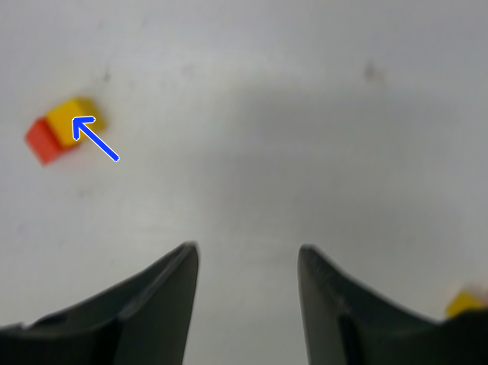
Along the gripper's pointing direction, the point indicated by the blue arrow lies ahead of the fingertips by 0.121 m.
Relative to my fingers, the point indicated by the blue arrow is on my left.
